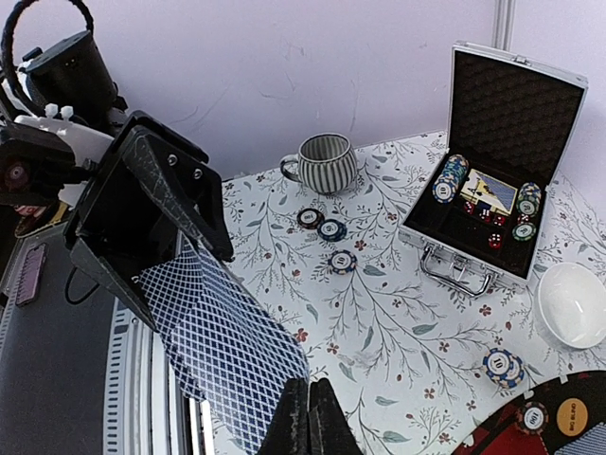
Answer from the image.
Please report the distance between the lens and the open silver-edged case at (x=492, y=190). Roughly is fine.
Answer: From the lens, the open silver-edged case at (x=492, y=190) is about 47 cm away.
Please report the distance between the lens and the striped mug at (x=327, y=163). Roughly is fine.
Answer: From the lens, the striped mug at (x=327, y=163) is about 50 cm away.
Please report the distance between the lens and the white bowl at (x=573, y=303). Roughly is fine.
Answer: From the lens, the white bowl at (x=573, y=303) is about 32 cm away.
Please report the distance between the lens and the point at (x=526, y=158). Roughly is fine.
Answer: From the lens, the point at (x=526, y=158) is about 44 cm away.
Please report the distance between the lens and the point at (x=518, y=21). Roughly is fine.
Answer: From the lens, the point at (x=518, y=21) is about 47 cm away.
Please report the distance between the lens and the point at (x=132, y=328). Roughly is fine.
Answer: From the lens, the point at (x=132, y=328) is about 44 cm away.
